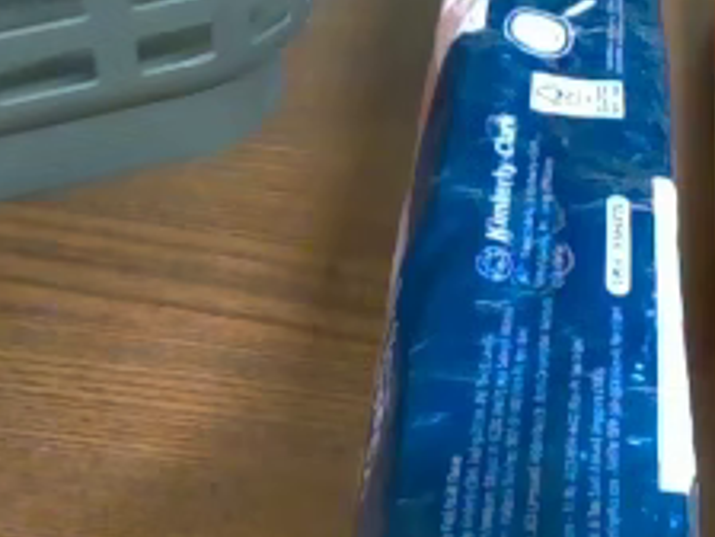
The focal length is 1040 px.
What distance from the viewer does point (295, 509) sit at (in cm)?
25.0

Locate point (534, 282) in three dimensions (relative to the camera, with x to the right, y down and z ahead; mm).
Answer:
(35, 3, 199)

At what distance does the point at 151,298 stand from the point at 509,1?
0.407ft

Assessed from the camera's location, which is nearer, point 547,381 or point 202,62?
point 547,381

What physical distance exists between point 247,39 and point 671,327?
0.149 metres

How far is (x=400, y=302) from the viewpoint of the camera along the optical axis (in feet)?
0.674

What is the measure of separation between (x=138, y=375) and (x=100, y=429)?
0.056 ft

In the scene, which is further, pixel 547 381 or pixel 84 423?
pixel 84 423

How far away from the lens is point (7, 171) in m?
0.299

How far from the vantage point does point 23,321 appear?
0.283 metres

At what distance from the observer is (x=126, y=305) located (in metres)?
0.286

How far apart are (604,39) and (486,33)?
30 mm

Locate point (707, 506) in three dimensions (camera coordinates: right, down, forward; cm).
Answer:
(8.4, 5.7, 24.8)

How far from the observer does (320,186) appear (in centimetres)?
31.6

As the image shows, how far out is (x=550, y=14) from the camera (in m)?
0.254

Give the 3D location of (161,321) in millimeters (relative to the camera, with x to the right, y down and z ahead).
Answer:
(-51, 13, 284)

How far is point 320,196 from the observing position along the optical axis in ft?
1.027

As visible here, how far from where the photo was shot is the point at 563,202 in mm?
214

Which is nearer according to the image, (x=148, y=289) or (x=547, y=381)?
(x=547, y=381)

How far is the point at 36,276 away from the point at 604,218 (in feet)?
0.527

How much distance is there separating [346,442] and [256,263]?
0.203ft
